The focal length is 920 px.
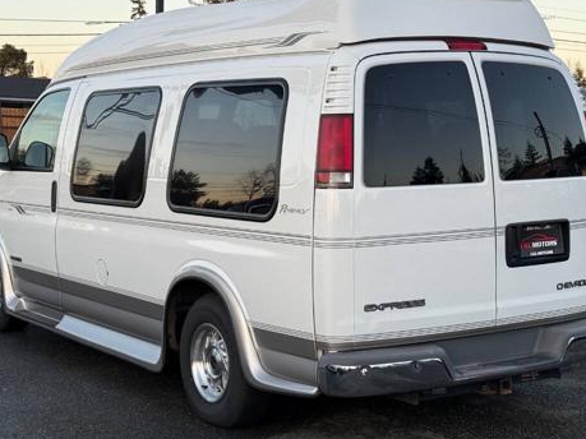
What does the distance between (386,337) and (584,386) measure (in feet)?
7.68

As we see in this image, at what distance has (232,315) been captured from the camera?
16.5ft

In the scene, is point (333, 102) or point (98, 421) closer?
point (333, 102)

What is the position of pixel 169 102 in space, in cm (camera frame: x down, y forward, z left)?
(-73, 575, 78)

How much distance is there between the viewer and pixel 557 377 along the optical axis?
516cm

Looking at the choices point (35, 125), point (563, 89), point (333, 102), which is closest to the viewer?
point (333, 102)

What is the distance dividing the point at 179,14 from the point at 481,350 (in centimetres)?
299

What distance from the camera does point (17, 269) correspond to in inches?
296

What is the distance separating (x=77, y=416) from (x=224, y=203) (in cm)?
169

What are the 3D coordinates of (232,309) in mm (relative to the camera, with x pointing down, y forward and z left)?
(494, 5044, 329)

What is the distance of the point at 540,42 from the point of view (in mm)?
5296

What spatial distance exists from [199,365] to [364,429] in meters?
1.05

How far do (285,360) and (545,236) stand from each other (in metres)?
1.60

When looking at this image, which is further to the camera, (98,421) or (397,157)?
(98,421)

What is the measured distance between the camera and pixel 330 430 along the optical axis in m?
5.35

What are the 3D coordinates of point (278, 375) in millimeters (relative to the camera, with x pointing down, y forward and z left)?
(825, 4849, 74)

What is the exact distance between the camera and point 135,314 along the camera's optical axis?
236 inches

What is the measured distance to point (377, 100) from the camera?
4.58m

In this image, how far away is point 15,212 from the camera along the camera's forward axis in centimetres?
744

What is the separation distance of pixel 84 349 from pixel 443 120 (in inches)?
157

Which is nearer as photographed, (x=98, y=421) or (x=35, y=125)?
(x=98, y=421)

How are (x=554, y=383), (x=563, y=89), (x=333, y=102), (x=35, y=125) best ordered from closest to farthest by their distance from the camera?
(x=333, y=102) < (x=563, y=89) < (x=554, y=383) < (x=35, y=125)

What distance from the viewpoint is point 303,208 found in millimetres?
4570
